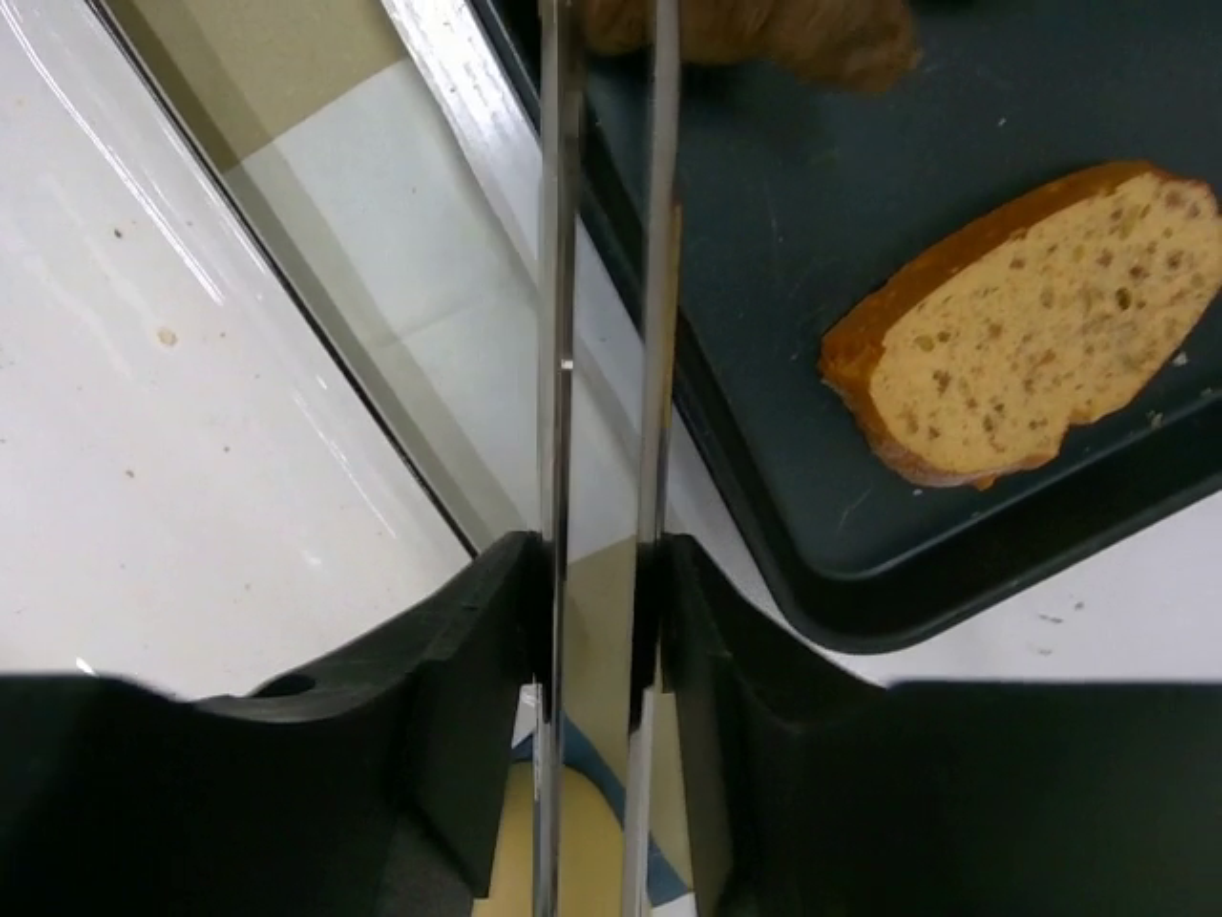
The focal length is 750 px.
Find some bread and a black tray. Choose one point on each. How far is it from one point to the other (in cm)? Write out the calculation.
Bread: pixel (1033, 323), depth ≈ 20.8 cm
Black tray: pixel (816, 190), depth ≈ 20.9 cm
Gap in the image plane ≈ 7.2 cm
Depth gap = 20.9 − 20.8 = 0.1 cm
Total distance = √(gap in the image plane² + depth gap²) = √(7.2² + 0.1²) = 7.2 cm
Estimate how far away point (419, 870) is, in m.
0.075
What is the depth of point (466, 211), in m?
0.189
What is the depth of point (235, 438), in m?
0.200
